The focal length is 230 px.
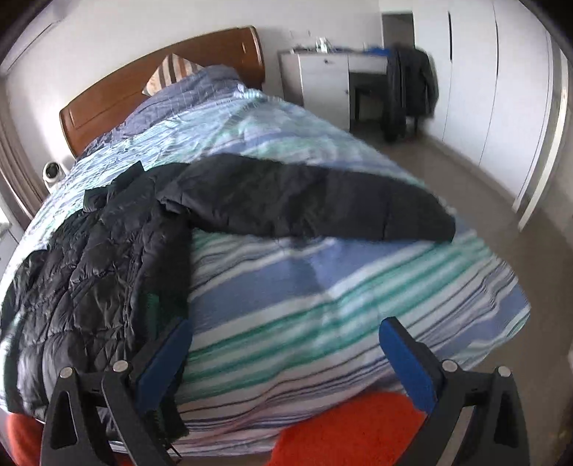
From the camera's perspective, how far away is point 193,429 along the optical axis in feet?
0.418

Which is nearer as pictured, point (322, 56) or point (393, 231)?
point (393, 231)

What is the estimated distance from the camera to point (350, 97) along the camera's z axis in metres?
1.426

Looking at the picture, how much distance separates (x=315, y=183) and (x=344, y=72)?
57.62 inches

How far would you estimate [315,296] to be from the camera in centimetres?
18.9

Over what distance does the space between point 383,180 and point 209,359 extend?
27.7 cm

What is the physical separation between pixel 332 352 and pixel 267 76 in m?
1.886

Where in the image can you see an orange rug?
(344, 434)

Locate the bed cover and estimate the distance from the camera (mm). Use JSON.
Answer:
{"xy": [325, 290], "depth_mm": 193}

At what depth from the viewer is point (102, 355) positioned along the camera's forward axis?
134 millimetres

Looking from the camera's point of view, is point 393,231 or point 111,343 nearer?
point 111,343

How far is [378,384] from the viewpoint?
0.146m

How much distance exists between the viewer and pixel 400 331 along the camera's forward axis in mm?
87

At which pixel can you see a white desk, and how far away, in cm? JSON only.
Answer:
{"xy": [325, 80], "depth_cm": 126.9}

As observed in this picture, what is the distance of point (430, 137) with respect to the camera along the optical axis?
145.7 cm

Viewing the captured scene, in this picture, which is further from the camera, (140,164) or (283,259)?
(140,164)

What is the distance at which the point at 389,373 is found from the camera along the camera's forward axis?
146mm

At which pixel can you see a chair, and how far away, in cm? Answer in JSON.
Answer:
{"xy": [410, 87], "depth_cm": 115.8}

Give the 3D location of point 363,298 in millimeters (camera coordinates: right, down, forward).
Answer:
(66, 55, 182)

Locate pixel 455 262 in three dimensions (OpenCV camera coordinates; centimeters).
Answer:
(18.3, 2.8, 19.6)

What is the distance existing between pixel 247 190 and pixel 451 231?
0.260 m
